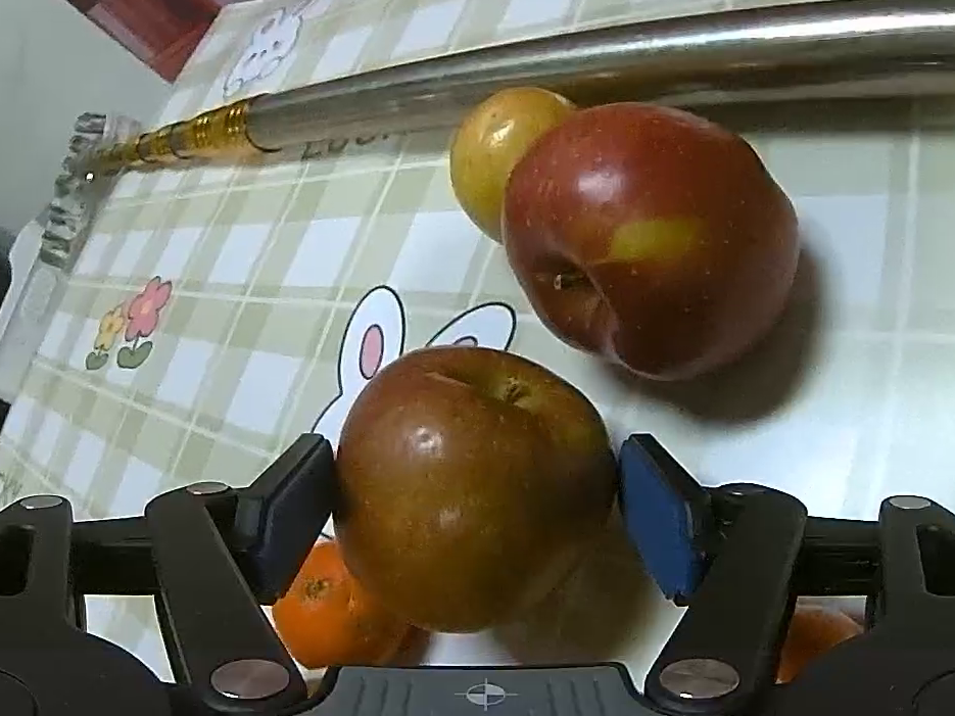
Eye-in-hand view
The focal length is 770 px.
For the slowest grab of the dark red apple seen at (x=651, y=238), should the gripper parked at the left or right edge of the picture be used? left
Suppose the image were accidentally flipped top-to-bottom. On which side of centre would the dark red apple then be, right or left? right
